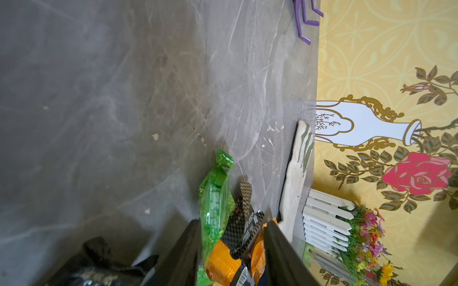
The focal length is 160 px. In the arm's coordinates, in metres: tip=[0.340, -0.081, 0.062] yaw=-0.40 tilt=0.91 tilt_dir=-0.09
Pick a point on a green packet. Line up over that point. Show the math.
Green packet: at (217, 204)
Spot straight below the gripper: (176, 194)
Gap right in the picture ≈ 0.017 m
Gap up in the picture ≈ -0.005 m
Picture right, in the arm's axes = (cos(yaw), sin(yaw)) = (cos(-0.40), sin(-0.40)) = (0.921, -0.389)
Picture up, in the arm's axes = (-sin(yaw), cos(yaw)) = (0.389, 0.921)
Move = gap right × picture right + gap up × picture up = 0.017 × (0.921, -0.389) + (-0.005) × (0.389, 0.921) = (0.014, -0.011) m
Target = tip + move = (0.340, -0.081) + (0.014, -0.011) = (0.354, -0.092) m
Distance to move = √(0.014² + (-0.011)²) = 0.018 m
Already lined up (within 0.02 m)? 0.018 < 0.02, so yes
